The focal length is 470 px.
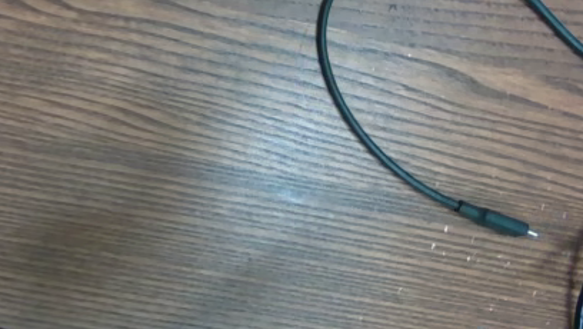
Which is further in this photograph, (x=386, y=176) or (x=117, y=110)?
(x=386, y=176)

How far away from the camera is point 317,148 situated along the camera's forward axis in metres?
0.227

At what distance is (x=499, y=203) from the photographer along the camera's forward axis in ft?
0.799

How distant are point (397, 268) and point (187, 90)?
134 mm

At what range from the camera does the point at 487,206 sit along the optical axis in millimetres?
243

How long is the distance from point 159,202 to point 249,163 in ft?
0.151

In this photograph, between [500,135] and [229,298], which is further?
[500,135]

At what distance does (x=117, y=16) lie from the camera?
210mm

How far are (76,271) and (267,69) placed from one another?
0.426 feet

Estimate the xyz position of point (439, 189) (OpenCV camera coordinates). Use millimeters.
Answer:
(73, 13, 238)

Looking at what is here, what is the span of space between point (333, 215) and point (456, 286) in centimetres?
7.4

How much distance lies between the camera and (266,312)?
0.220m

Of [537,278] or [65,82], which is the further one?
[537,278]

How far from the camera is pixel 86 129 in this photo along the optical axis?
20.7 centimetres

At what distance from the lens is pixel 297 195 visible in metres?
0.224

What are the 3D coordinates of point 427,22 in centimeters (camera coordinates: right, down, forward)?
(6.6, -6.9, 23.8)

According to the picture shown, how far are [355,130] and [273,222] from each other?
5.9cm

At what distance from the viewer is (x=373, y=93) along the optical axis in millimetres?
232

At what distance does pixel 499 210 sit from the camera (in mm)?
244

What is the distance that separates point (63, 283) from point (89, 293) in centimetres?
1.3

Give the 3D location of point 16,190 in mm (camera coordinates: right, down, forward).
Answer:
(-125, 12, 200)
